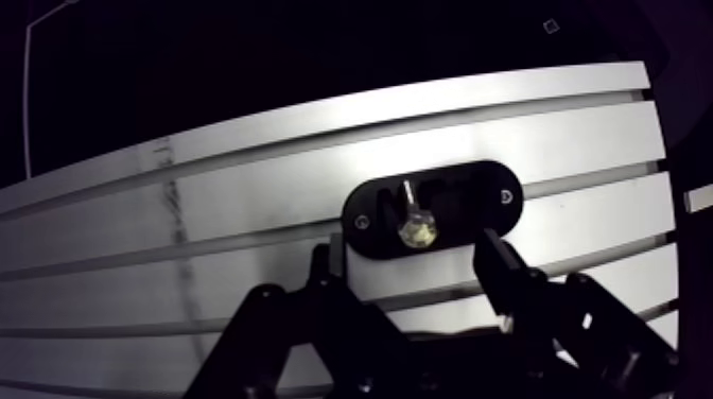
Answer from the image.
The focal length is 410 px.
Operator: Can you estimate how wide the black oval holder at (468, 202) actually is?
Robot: About 4.5 centimeters
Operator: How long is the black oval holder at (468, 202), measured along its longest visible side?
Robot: About 10.3 centimeters
